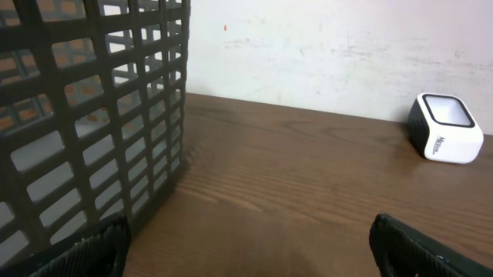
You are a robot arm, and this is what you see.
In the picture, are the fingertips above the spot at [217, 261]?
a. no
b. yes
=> b. yes
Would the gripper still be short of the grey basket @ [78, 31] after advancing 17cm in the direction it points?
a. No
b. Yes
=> a. No
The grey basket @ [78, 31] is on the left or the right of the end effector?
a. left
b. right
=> a. left
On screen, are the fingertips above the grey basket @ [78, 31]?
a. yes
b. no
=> b. no
